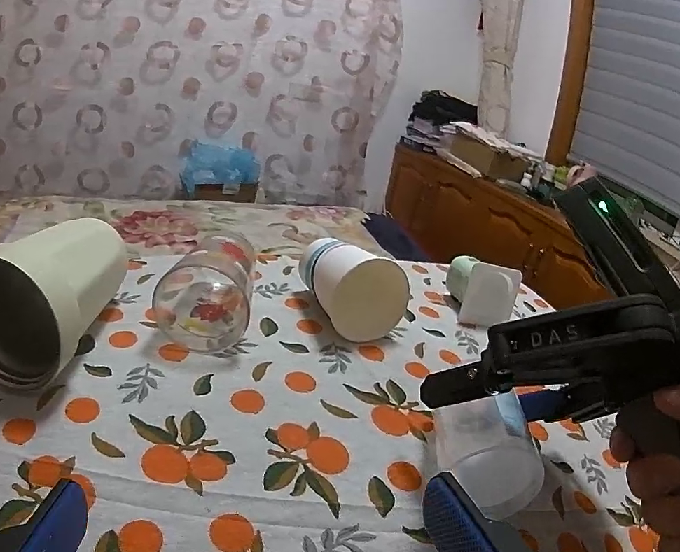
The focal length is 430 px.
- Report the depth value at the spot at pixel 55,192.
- By my estimate, the spot at pixel 55,192 is 1.78 m from the camera.
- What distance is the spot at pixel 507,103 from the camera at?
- The z-distance from the camera to the spot at pixel 507,103 is 2.11 m.
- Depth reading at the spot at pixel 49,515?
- The spot at pixel 49,515 lies at roughly 0.07 m from the camera.
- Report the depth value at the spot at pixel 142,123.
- The spot at pixel 142,123 is at a depth of 1.86 m.
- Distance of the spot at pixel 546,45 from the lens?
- Along the camera's viewing axis, the spot at pixel 546,45 is 1.86 m out.
